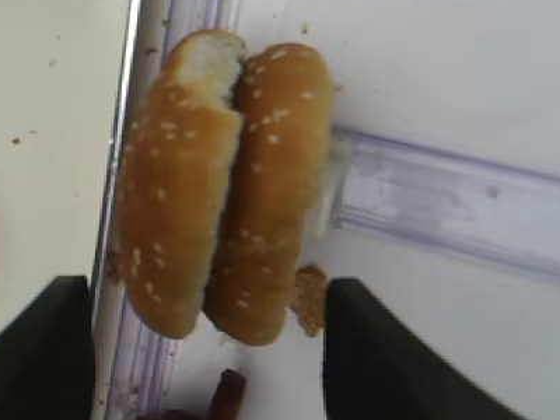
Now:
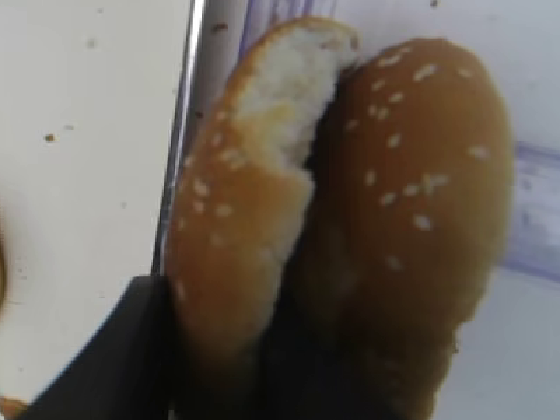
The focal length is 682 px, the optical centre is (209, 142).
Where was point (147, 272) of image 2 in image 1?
[94, 250]
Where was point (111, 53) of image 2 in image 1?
[68, 71]
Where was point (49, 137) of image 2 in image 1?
[16, 141]
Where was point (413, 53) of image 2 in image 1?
[276, 47]
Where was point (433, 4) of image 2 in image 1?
[303, 32]
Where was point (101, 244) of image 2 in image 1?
[56, 228]
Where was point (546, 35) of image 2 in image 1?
[380, 51]
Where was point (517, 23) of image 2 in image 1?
[360, 42]
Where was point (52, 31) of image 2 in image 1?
[22, 54]
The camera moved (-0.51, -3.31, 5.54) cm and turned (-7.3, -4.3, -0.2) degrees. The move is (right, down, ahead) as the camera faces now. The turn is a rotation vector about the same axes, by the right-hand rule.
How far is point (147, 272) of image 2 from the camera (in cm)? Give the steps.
In image 1: (94, 250)
Lens distortion: small
Without the rotation = (94, 250) rotated by (7.3, 4.3, 0.2) degrees = (147, 161)
Disparity in y = 161 − 272 = -111 px
Pixels from centre = 161 − 142 = 19 px
Depth = (focal length × move down − pixels from centre × move ahead) ÷ disparity = (682 × (-3.31) − 19 × 5.54) ÷ (-111) = (-2257.42 − 105.26) ÷ (-111) = -2362.68 ÷ (-111) = 21.3 cm
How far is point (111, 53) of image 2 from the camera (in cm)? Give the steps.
In image 1: (68, 71)
Lens distortion: small
Without the rotation = (68, 71) rotated by (7.3, 4.3, 0.2) degrees = (119, -17)
Disparity in y = -17 − 53 = -70 px
Pixels from centre = -17 − 142 = -159 px
Depth = (focal length × move down − pixels from centre × move ahead) ÷ disparity = (682 × (-3.31) − (-159) × 5.54) ÷ (-70) = (-2257.42 − (-880.86)) ÷ (-70) = -1376.56 ÷ (-70) = 19.7 cm
